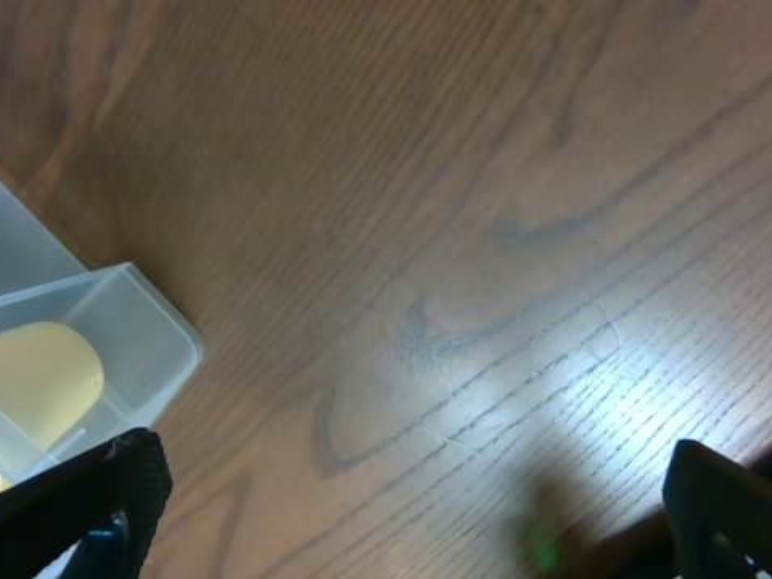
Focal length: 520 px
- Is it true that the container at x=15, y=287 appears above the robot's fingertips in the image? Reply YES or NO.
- YES
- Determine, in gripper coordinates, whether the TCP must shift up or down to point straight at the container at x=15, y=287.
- down
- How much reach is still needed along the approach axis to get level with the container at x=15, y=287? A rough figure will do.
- 8 in
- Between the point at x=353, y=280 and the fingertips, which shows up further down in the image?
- the fingertips
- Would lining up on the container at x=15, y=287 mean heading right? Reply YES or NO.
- NO
